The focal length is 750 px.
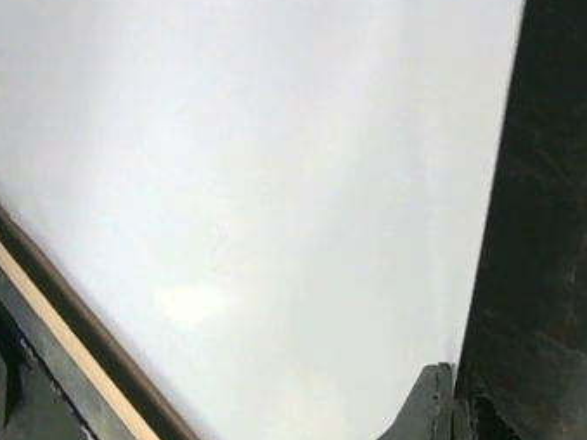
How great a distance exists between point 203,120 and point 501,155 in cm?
12.2

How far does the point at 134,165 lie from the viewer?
0.309m

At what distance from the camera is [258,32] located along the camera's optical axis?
236mm

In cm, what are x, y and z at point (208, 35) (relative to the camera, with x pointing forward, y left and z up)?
(25.5, 2.5, 5.8)

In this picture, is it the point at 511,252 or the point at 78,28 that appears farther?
the point at 78,28

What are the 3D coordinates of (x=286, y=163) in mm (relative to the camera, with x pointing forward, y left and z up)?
(239, 1, 17)

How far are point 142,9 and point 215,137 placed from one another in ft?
0.175

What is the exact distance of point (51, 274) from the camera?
38.7 centimetres

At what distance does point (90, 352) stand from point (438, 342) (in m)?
0.199

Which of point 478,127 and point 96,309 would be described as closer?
point 478,127

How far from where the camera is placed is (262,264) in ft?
0.852

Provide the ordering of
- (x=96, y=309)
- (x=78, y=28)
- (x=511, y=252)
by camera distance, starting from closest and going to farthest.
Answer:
1. (x=511, y=252)
2. (x=78, y=28)
3. (x=96, y=309)

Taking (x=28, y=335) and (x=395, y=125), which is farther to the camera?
(x=28, y=335)

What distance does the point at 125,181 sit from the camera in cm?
31.6

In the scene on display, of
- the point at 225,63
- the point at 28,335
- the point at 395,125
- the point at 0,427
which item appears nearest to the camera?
the point at 395,125

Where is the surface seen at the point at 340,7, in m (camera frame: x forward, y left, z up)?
(0.208, -0.014, 0.056)

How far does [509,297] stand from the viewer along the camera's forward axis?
180 mm

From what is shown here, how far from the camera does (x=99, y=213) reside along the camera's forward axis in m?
0.339

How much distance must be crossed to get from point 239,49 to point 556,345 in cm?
13.5

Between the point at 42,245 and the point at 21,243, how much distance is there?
21 mm

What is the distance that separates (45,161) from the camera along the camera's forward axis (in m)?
0.365

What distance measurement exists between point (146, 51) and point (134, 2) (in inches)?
0.64

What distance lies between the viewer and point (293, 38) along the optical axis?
22.5cm
